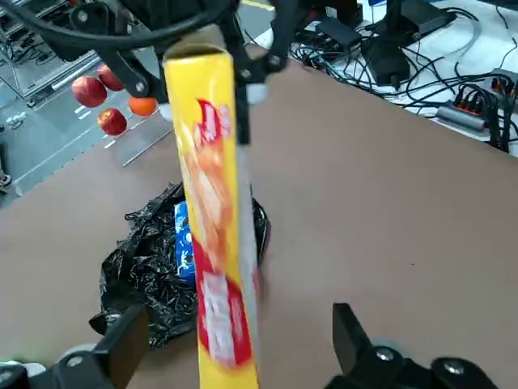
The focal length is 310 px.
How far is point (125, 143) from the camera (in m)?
0.996
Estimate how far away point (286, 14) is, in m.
0.202
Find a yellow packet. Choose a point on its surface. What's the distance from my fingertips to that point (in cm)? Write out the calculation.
Where the fingertips would meet: pixel (242, 305), depth ≈ 15.6 cm
Yellow packet: pixel (198, 69), depth ≈ 17.6 cm
Forward = object depth − fingertip depth = 17.6 − 15.6 = 2.0 cm
Right of the fingertips ≈ -2.6 cm
Down from the fingertips ≈ -12.6 cm
Straight-line distance = √(forward² + right² + down²) = √(2.0² + (-2.6)² + (-12.6)²) = 13.0 cm
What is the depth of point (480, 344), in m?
0.436
